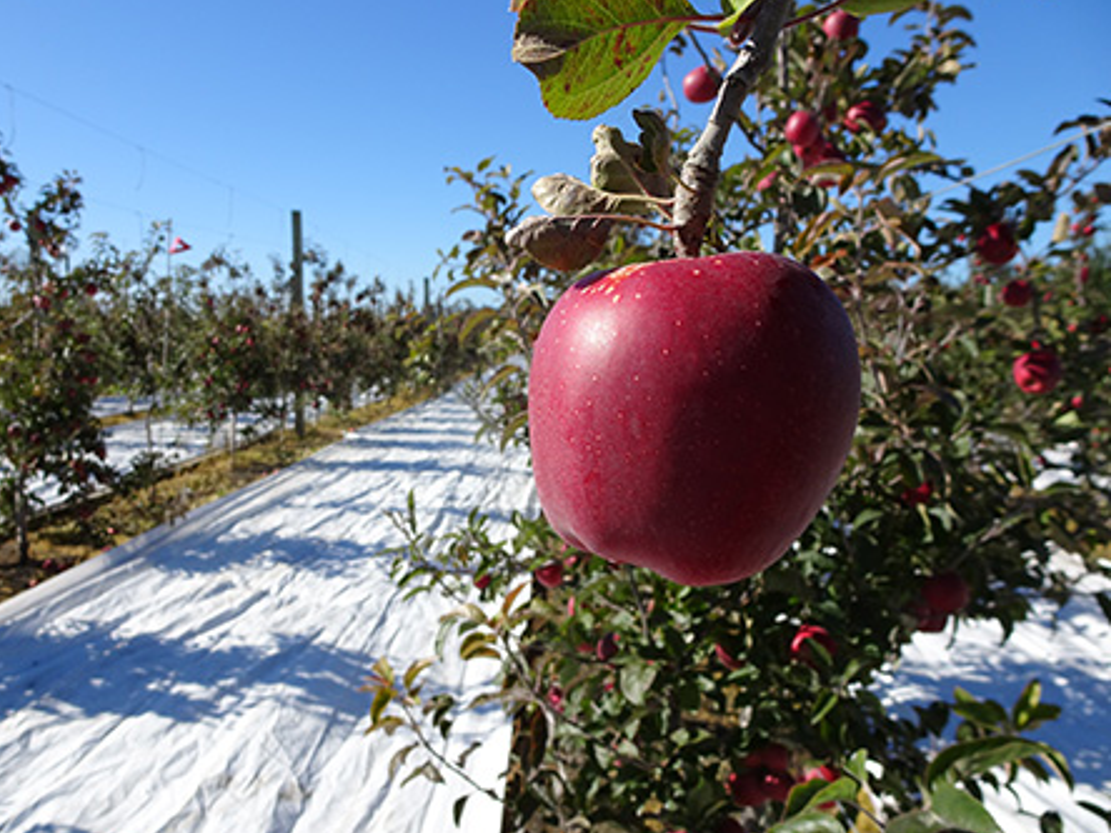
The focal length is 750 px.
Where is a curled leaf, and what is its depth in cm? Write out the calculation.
Pixel: (561, 241)
Endpoints: (506, 238), (606, 241)
Apparent size = √((606 − 506)² + (241 − 238)²) = 100 px
True size ≈ 2.8 cm
Depth = focal length × true size / apparent size = 750 × 2.8 / 100 = 21.0 cm
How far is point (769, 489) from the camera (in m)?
0.224
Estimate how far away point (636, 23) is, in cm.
20.5
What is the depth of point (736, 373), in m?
0.216
